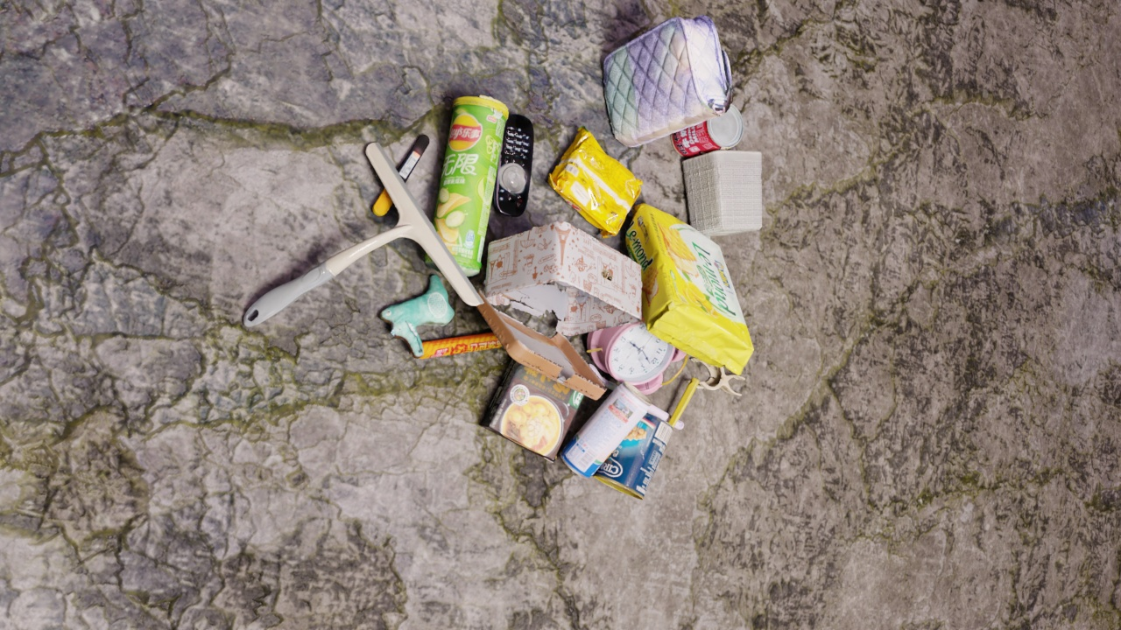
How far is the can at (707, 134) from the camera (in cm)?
116.9
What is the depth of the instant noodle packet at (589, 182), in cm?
111.1
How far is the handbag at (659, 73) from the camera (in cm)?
107.6
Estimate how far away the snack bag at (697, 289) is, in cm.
109.5
